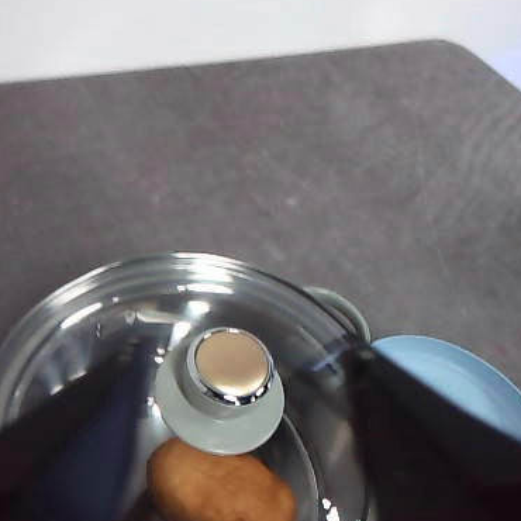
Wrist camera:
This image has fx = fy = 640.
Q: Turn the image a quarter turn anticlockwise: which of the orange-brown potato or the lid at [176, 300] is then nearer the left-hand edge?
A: the lid
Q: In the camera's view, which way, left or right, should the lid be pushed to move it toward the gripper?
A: right
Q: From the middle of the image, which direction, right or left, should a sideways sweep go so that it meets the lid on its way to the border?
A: left
